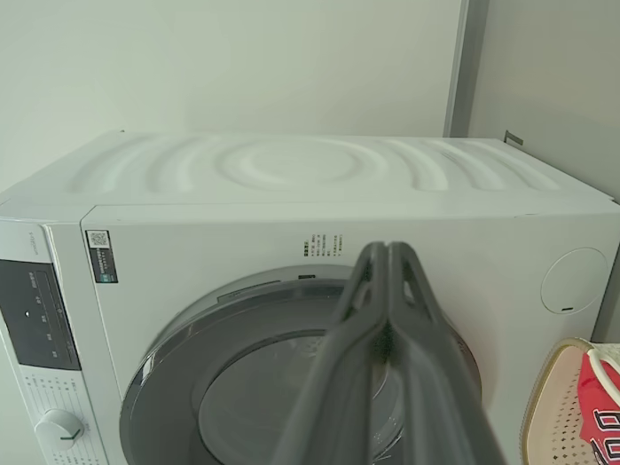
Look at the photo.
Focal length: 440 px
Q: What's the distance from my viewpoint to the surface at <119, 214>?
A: About 502 mm
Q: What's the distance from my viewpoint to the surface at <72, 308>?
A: About 519 mm
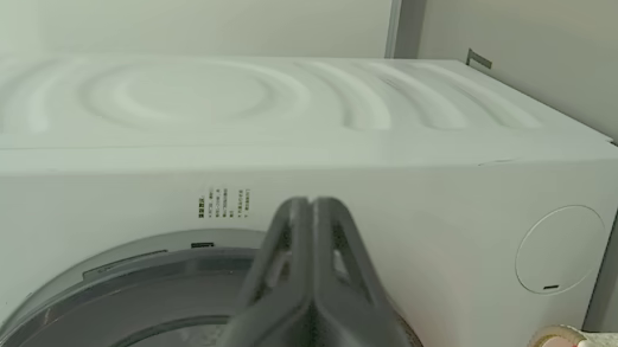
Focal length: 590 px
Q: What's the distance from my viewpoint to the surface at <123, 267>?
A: About 474 mm
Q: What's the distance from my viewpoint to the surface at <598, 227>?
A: About 577 mm
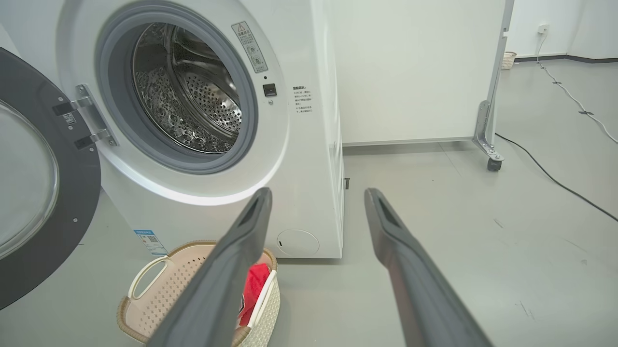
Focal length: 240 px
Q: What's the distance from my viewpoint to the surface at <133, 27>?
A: About 408 mm
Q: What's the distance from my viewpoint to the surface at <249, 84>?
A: About 412 mm
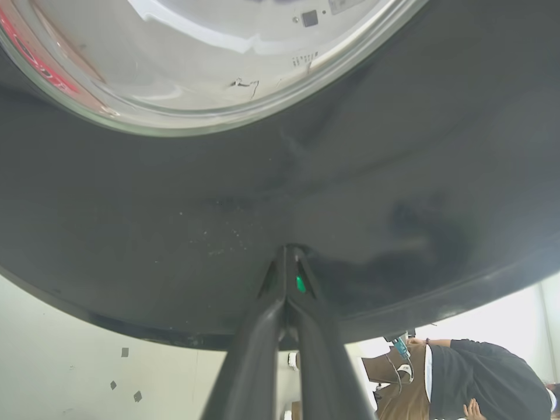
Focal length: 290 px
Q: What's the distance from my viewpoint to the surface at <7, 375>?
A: About 397 mm
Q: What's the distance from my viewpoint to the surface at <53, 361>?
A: About 469 mm
